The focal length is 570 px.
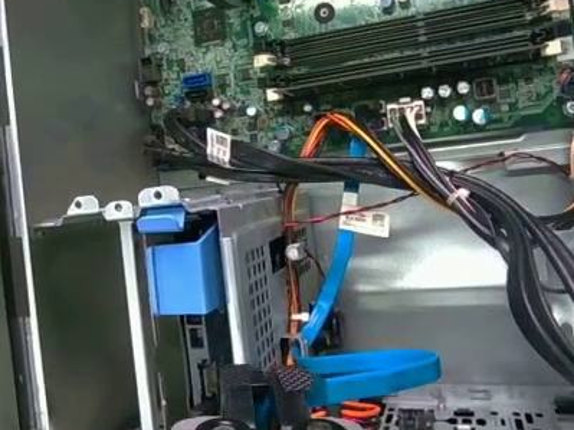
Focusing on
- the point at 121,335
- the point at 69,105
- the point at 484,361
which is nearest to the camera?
the point at 69,105

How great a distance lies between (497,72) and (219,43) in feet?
0.523

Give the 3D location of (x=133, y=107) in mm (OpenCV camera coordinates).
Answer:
(-95, -66, 341)

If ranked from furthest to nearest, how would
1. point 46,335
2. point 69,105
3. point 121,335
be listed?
point 121,335 → point 69,105 → point 46,335

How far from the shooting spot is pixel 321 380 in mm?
173

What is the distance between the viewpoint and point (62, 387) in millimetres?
251

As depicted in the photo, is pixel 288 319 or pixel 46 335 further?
pixel 288 319

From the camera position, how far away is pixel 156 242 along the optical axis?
8.51 inches

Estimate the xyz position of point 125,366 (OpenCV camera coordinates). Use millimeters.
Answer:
(-88, 83, 312)

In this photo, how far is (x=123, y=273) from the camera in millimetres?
320

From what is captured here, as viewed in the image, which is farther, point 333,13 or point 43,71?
point 333,13

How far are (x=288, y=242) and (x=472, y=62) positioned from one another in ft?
0.427

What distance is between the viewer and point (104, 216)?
0.221 metres

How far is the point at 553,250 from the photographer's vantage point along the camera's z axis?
0.240 meters

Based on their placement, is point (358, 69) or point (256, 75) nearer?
point (358, 69)

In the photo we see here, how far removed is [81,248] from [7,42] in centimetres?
10.6

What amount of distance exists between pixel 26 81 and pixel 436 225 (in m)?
0.234

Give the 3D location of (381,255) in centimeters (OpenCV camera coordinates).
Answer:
(5.6, 2.3, 35.0)

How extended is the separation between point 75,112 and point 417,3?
193 millimetres

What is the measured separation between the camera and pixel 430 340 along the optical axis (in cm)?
34.8

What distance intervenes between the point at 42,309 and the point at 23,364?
0.022m

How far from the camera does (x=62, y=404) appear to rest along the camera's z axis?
0.249m

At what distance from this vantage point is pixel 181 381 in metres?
0.220
